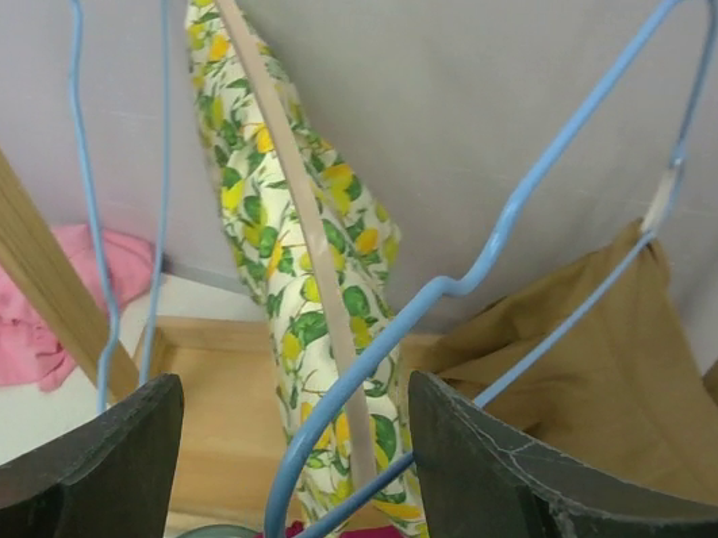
(1) tcp to the lemon-print garment at pixel (260, 215) along the approach axis, how far
Use a full sentence.
Solution: Along where the gripper points, the separation between its tips and the lemon-print garment at pixel (260, 215) is 17.3 centimetres.
(2) how far is the brown garment at pixel (610, 398) away from the gripper tips
Use a full sentence.
Solution: Right now, the brown garment at pixel (610, 398) is 33.7 centimetres from the gripper tips.
(3) For the lemon-print garment at pixel (260, 215), what's the left/right correction for the gripper? Use a full sentence.
Solution: Seen from the wrist camera, the lemon-print garment at pixel (260, 215) is offset from the fingertips by 2.0 centimetres to the left.
